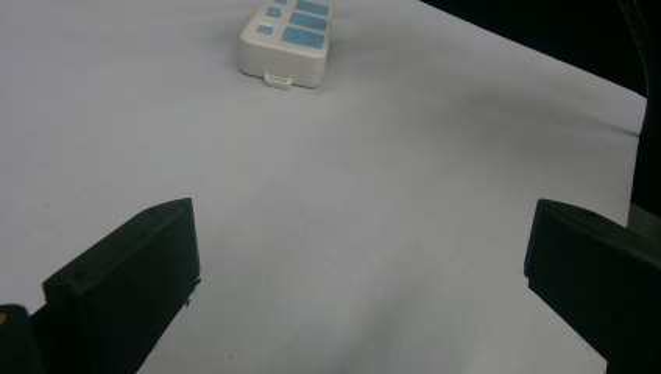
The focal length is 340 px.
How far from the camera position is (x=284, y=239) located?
176 millimetres

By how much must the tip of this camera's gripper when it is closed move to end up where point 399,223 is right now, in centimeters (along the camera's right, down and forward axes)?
(3.1, 1.4, 8.6)

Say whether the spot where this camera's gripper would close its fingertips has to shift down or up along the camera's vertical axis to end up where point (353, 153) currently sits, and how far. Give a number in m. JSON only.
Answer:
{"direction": "up", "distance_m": 0.031}

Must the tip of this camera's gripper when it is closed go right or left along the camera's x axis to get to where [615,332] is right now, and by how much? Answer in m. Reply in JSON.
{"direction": "right", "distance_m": 0.043}

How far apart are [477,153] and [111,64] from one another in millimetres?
292

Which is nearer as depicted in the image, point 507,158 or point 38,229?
point 38,229

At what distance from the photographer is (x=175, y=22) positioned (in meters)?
0.33

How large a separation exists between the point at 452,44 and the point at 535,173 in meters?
0.25

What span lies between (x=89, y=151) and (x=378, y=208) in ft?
0.56

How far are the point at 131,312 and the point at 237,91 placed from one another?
0.22 meters

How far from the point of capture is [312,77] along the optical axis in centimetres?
28.0

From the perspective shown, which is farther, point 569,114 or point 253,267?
point 569,114

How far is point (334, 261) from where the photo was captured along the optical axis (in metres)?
0.17

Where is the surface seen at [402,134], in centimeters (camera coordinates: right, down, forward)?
(5.7, -4.1, 26.7)

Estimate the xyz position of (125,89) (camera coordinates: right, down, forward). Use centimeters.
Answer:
(-14.5, -6.9, 23.7)

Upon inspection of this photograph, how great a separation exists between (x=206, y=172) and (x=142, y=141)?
47 millimetres

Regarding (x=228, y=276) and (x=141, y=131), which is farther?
(x=141, y=131)

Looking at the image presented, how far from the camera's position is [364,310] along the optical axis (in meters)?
0.16

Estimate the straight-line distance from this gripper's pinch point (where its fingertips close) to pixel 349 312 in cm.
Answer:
6.5

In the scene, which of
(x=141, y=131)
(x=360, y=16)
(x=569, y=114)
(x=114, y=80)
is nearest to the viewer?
(x=141, y=131)

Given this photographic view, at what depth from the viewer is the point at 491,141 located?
0.946 ft

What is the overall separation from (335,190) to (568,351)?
144 millimetres

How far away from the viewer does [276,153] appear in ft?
0.73

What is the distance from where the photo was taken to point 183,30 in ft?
1.04

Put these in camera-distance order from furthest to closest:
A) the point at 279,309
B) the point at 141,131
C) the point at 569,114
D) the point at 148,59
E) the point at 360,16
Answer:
the point at 360,16, the point at 569,114, the point at 148,59, the point at 141,131, the point at 279,309

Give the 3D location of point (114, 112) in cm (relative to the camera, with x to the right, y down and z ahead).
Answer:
(-14.0, -4.8, 21.8)

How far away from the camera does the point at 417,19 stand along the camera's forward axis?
0.49 meters
